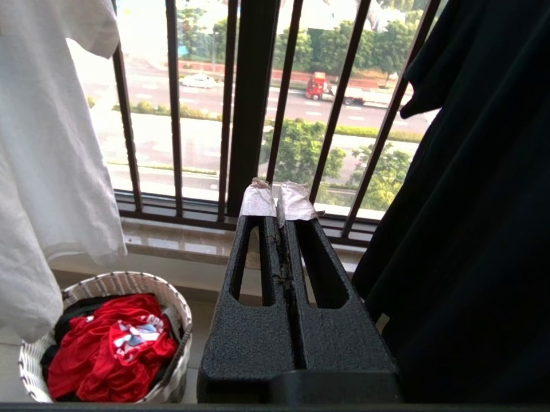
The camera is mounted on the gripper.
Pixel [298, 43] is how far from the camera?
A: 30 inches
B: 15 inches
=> A
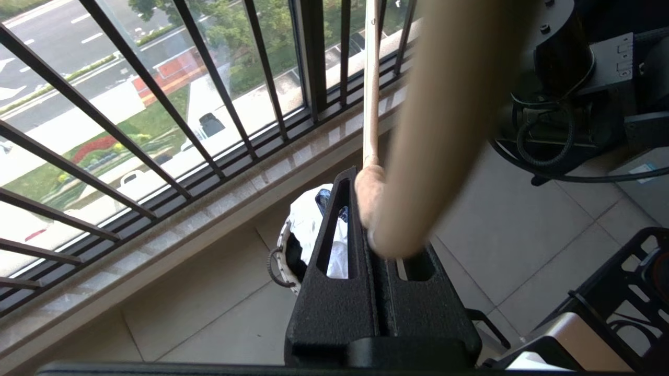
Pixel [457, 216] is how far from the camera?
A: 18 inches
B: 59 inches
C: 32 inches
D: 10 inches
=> B
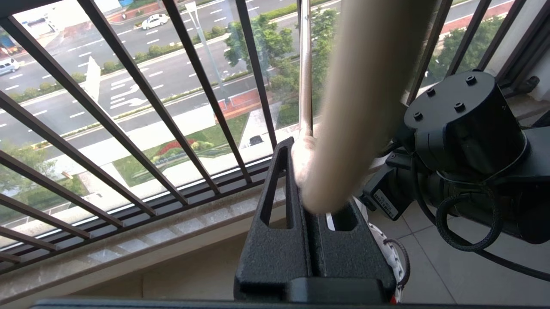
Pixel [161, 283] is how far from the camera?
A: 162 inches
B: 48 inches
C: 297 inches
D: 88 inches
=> B
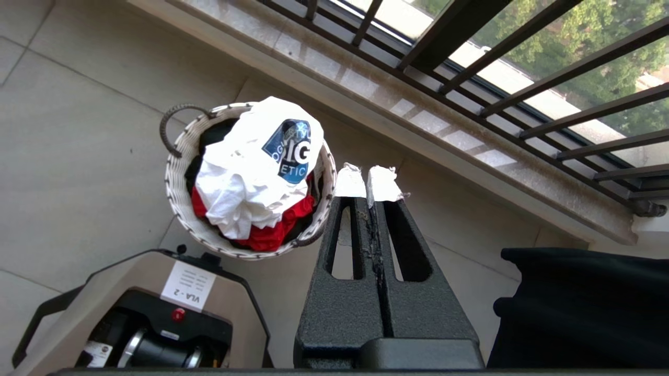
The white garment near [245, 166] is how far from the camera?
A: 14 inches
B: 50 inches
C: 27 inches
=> C
